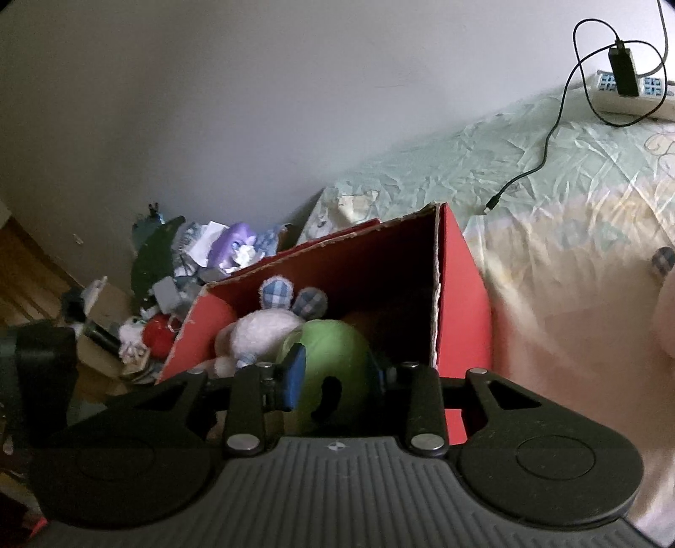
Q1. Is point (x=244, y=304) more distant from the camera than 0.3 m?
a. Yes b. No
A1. a

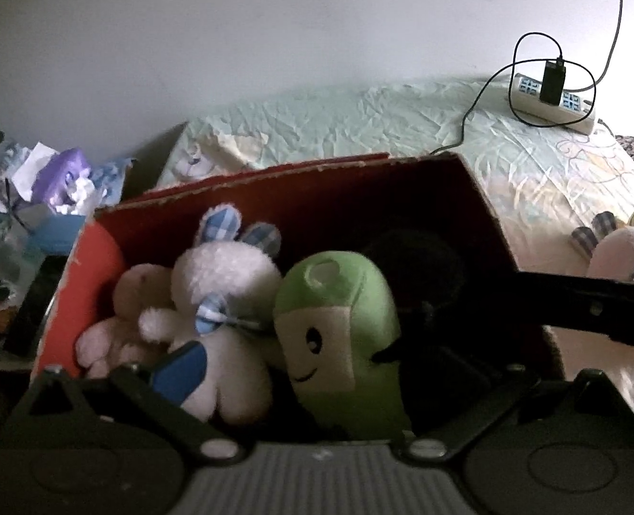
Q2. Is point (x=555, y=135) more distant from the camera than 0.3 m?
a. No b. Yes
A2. b

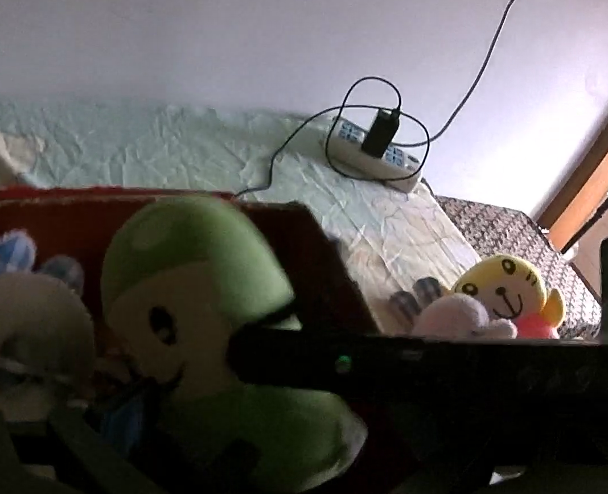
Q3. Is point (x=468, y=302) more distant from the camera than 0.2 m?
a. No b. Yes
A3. b

